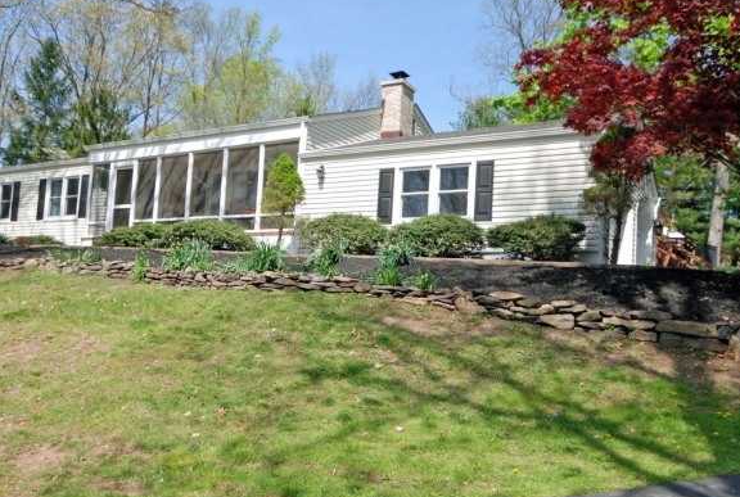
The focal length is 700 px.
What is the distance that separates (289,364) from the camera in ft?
25.7

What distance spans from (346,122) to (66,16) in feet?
63.4

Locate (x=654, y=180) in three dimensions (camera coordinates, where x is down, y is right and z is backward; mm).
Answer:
(-1679, 7039, -17402)

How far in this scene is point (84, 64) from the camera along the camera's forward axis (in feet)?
107

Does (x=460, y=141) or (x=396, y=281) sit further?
(x=460, y=141)

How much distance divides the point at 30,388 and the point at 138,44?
27.5 m

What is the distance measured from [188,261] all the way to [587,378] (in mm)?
7374

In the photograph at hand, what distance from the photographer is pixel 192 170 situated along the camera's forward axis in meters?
19.2

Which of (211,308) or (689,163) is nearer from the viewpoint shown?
(211,308)

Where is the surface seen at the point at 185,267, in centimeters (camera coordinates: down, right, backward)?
(33, -316, -1200)

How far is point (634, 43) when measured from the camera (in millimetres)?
16034

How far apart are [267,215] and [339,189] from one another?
5.90 feet

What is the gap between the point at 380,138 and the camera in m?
19.1

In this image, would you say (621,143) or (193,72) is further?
(193,72)

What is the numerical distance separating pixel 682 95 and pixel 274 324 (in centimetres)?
582

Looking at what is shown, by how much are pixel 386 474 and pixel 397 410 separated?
135 cm

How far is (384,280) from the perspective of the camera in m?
10.2

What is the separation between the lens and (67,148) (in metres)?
32.9

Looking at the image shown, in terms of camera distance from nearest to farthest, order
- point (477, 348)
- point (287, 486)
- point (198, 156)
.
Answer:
point (287, 486), point (477, 348), point (198, 156)

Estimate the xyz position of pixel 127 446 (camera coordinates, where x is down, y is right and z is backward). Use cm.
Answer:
(175, -214, -616)

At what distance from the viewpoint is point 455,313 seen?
30.6ft

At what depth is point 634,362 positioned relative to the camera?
25.1ft

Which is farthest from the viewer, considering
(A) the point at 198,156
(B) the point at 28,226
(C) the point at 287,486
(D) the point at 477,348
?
(B) the point at 28,226
